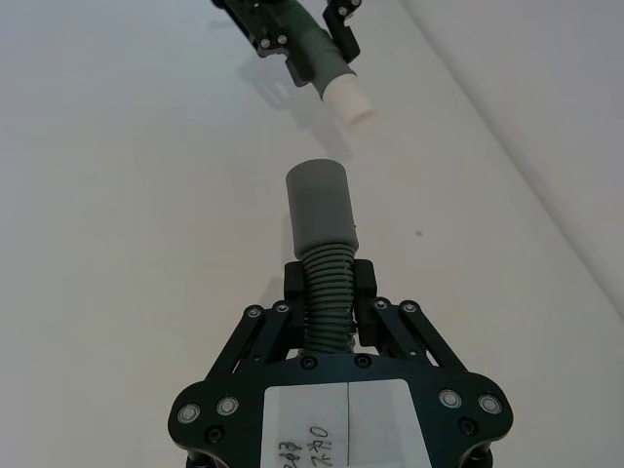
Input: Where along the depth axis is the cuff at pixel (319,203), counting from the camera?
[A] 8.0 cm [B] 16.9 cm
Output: B
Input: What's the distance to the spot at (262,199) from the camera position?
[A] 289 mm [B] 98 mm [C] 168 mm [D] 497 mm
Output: A
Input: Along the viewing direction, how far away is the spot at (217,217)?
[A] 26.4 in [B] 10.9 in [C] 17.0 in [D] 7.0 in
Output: B
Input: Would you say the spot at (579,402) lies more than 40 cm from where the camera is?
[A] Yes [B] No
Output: B
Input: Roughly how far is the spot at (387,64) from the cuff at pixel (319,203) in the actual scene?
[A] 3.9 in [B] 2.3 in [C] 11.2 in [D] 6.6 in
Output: C
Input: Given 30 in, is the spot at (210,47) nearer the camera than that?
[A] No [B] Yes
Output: B
